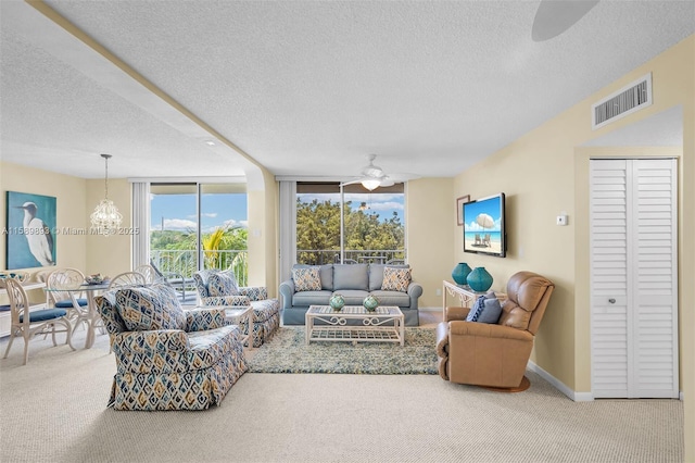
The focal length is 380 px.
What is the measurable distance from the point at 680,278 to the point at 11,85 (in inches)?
216

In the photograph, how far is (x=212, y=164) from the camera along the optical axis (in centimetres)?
586

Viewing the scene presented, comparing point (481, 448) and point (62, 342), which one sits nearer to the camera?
point (481, 448)

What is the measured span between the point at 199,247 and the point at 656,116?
6993mm

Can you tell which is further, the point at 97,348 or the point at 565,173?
the point at 97,348

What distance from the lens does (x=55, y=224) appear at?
251 inches

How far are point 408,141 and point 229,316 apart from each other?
2843 mm

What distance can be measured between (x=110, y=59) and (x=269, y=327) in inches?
146

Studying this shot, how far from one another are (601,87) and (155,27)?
9.94 ft

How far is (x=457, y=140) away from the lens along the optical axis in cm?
440

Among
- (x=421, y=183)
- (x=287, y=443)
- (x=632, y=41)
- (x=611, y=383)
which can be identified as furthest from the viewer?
(x=421, y=183)

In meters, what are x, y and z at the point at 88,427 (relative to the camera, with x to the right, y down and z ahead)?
(-1.90, 1.44, 2.78)

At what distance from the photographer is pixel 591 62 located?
2.42m

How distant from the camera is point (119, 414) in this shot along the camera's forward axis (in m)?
2.98

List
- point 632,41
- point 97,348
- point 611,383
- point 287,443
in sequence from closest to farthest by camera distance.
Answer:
point 632,41 < point 287,443 < point 611,383 < point 97,348

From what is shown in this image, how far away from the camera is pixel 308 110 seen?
3.34 meters

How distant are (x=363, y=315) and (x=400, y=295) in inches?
51.8

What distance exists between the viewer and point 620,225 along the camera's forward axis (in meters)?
3.24

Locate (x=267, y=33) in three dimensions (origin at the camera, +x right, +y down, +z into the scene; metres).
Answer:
(-0.44, -1.08, 2.07)

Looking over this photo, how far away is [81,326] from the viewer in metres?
5.78

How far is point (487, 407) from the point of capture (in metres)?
3.08

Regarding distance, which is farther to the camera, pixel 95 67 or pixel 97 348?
pixel 97 348

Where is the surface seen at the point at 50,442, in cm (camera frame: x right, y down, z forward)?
(-203, 144, 258)
